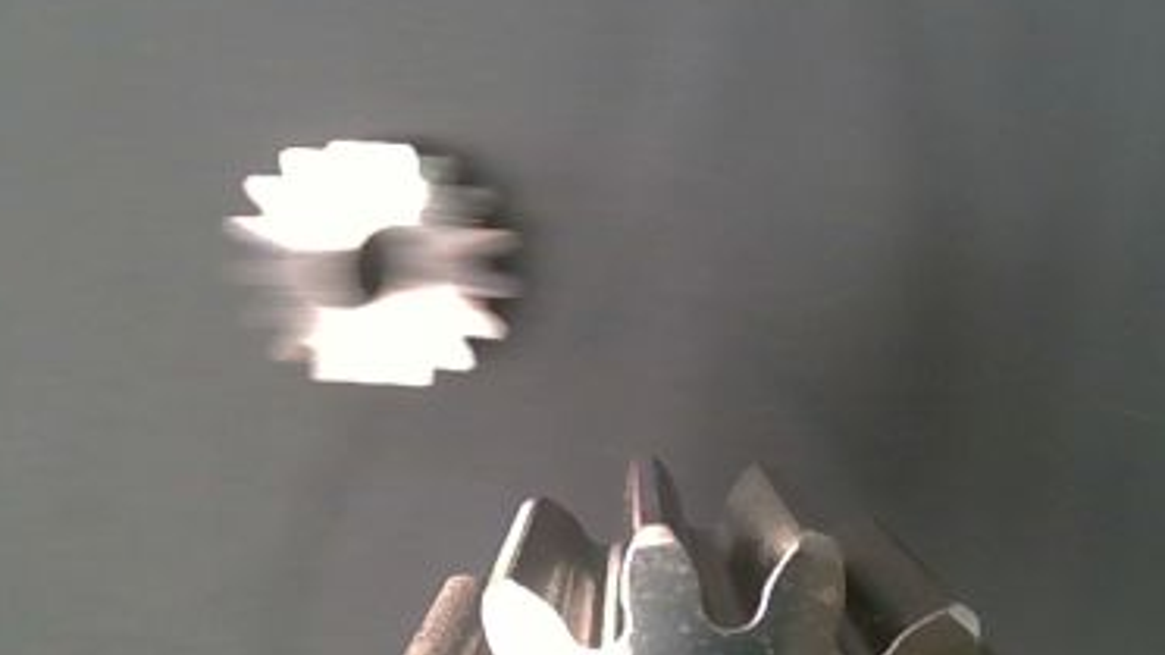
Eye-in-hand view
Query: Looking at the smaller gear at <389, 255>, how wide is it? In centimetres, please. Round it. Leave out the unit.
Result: 4
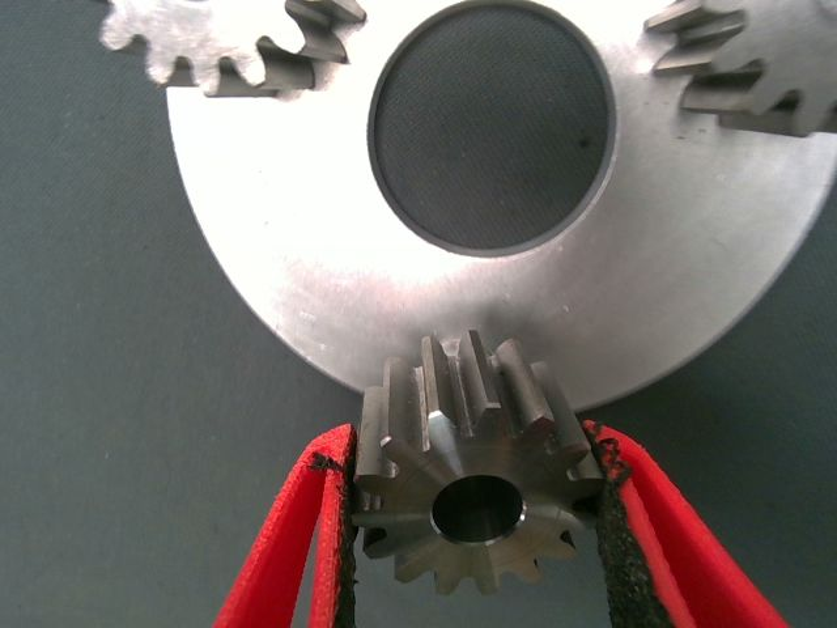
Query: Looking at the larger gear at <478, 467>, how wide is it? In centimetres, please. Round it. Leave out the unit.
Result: 4
